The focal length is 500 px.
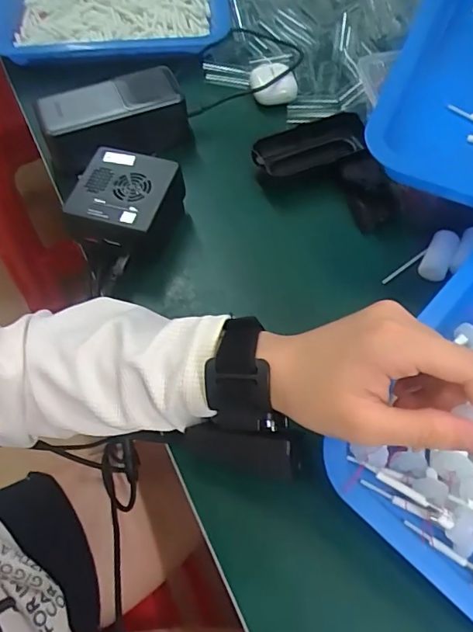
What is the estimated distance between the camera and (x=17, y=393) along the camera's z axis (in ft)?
1.043

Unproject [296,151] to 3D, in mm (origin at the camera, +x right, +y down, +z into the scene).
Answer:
(56, -153, 461)

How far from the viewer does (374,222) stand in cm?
42.9

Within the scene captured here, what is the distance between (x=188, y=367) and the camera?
0.282m

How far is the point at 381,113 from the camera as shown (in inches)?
14.11

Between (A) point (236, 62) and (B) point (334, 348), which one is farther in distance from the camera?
(A) point (236, 62)

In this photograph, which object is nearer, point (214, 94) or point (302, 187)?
point (302, 187)

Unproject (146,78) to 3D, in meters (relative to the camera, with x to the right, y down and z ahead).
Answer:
(-0.083, -0.220, 0.463)

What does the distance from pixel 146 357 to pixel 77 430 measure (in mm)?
79

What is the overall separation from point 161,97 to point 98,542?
0.427 m

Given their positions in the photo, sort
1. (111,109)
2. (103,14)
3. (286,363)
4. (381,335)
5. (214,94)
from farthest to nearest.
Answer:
(103,14) > (214,94) > (111,109) > (286,363) > (381,335)

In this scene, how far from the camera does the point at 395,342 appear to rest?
0.752ft

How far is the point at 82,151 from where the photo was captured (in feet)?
1.449

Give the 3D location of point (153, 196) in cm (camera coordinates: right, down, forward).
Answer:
(-6.4, -9.3, 38.6)

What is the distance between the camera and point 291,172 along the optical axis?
0.453 meters

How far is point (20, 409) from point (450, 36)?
46.8 centimetres

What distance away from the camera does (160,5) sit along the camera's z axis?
0.570m

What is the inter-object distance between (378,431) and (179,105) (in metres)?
0.348

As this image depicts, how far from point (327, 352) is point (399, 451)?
3.50 inches

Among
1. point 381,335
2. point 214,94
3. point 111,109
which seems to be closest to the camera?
point 381,335

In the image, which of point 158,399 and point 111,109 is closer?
point 158,399

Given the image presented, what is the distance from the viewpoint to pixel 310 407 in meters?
0.253

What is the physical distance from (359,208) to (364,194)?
0.042ft
